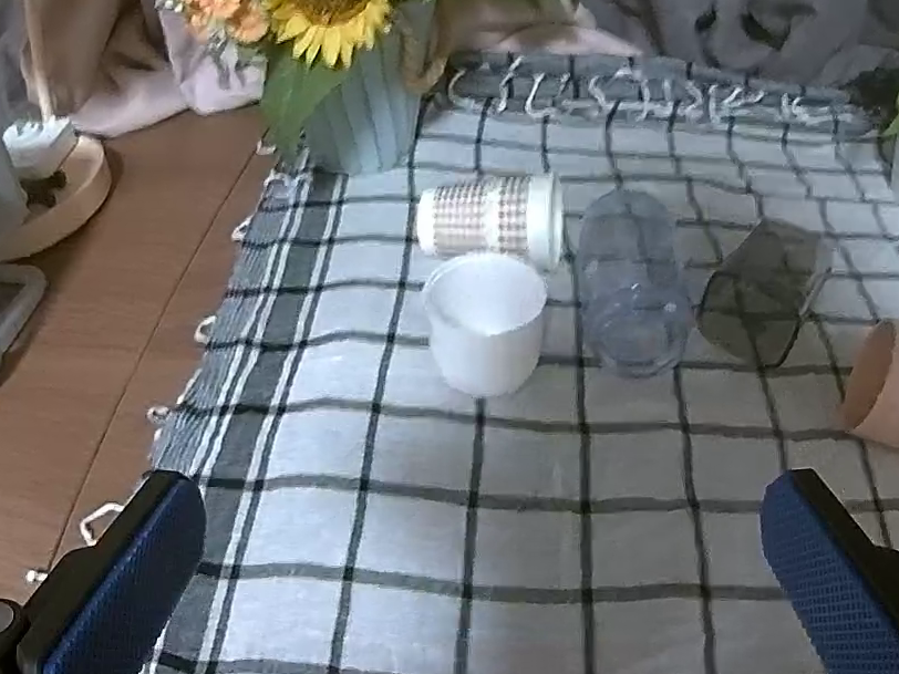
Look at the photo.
Is the plain white cup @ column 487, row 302 thinner than 4.1 centimeters in width? True or false? false
On screen, must the plaid cloth @ column 524, row 607 move down or up to reach the plain white cup? up
